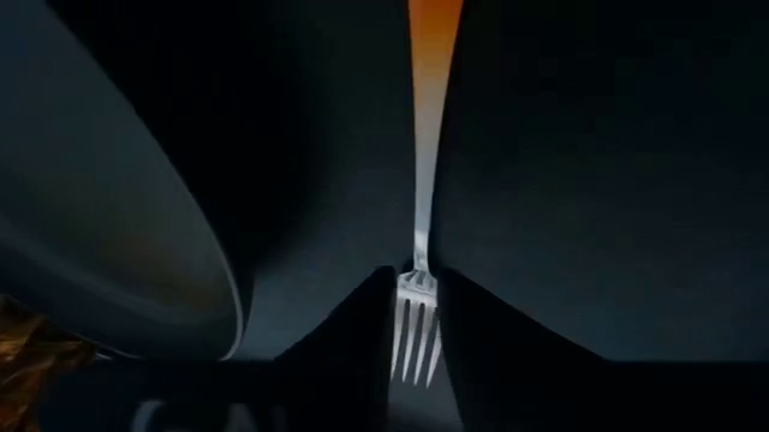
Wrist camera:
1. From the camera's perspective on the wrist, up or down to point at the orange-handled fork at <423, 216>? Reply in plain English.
Up from the camera's view.
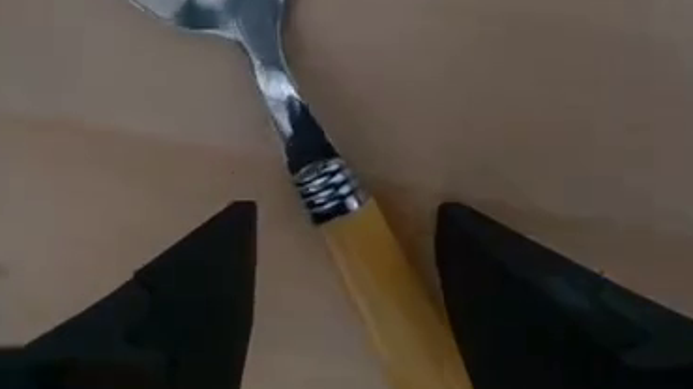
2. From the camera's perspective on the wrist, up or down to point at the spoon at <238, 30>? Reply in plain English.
Up from the camera's view.
